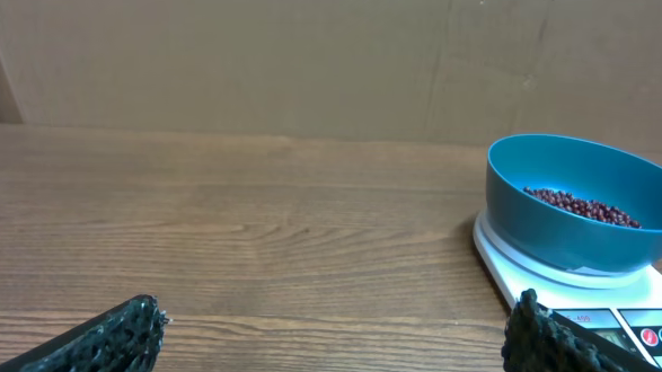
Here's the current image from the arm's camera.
Query: Who's closer to the camera, pixel (642, 86) or pixel (618, 269)?
a: pixel (618, 269) b: pixel (642, 86)
Result: a
Query: Tell me how far into the scene pixel (308, 235) sits, measured from the camera.
a: 19 centimetres b: 9 centimetres c: 81 centimetres d: 39 centimetres
Result: d
Query: Tell me which of pixel (431, 277) and pixel (521, 44) sits nearer to the lens.
a: pixel (521, 44) b: pixel (431, 277)
Result: b
Query: Compare the depth of pixel (121, 1) and pixel (342, 206); which is closer to the camera?
a: pixel (121, 1) b: pixel (342, 206)
Result: b
